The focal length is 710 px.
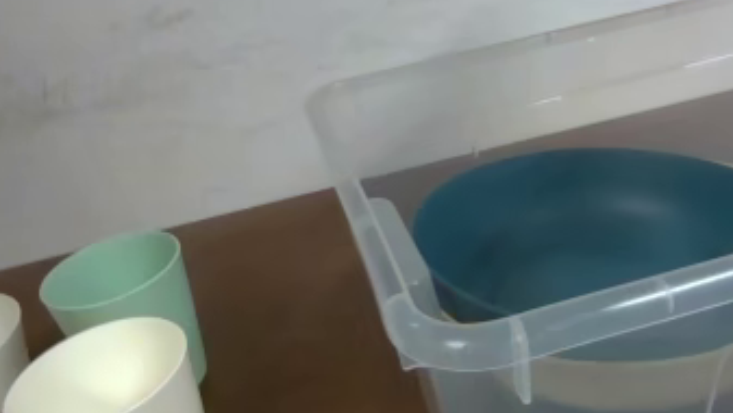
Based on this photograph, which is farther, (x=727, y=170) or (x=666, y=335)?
(x=727, y=170)

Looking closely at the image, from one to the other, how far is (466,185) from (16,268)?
40.4 cm

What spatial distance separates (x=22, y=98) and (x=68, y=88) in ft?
0.116

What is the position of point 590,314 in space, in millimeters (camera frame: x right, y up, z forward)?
(60, -29, 184)

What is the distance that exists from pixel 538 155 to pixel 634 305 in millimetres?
260

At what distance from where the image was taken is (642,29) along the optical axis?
43.0cm

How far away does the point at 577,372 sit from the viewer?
201 millimetres

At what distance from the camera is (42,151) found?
57.3 cm

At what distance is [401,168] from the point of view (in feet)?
1.432

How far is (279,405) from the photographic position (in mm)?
381

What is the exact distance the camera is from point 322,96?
1.335ft

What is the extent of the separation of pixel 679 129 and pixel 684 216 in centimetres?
8.3

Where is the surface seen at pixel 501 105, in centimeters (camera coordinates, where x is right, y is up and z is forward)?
(8.2, 6.1, 43.2)

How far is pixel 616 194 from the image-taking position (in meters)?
0.427

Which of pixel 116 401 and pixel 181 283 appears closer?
pixel 116 401

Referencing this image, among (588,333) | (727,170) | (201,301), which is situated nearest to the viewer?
(588,333)

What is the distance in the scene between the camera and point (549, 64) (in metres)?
0.427

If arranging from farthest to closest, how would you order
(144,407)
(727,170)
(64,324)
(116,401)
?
(727,170) > (64,324) > (116,401) > (144,407)

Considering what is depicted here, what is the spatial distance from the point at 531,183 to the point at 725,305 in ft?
0.808

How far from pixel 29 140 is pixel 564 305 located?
0.502m

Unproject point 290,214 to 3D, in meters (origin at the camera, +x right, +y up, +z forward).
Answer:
(-0.063, -0.007, 0.594)

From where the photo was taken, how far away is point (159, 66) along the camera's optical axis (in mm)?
567

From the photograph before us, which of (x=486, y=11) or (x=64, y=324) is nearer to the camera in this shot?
(x=64, y=324)
